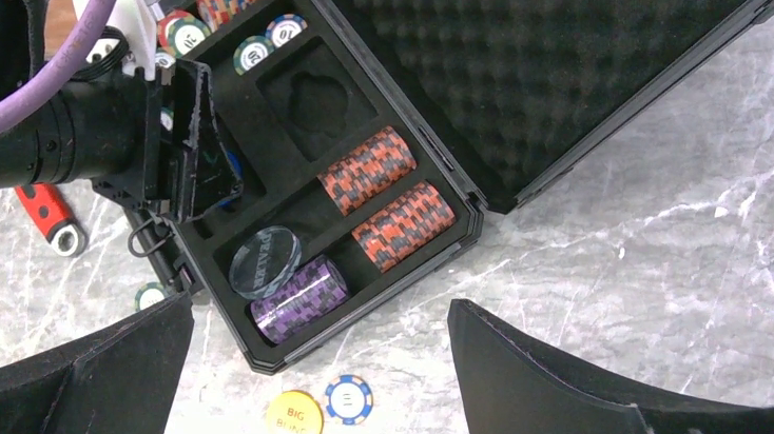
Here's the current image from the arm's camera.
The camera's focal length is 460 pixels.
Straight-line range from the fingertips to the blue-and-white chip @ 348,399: 26 centimetres.
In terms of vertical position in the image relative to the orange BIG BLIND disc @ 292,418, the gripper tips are further up.
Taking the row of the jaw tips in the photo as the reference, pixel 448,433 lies below it.
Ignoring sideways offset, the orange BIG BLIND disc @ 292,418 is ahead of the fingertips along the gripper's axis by 6 centimetres.
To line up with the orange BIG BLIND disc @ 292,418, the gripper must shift left.
